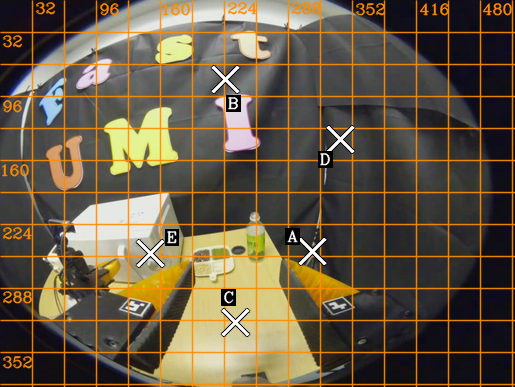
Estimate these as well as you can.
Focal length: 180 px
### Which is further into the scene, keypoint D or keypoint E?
keypoint D

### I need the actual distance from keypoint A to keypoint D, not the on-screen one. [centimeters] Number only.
91.3

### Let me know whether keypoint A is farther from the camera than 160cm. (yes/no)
no

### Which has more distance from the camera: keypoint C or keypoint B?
keypoint B

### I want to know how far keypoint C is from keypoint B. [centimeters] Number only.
104.4

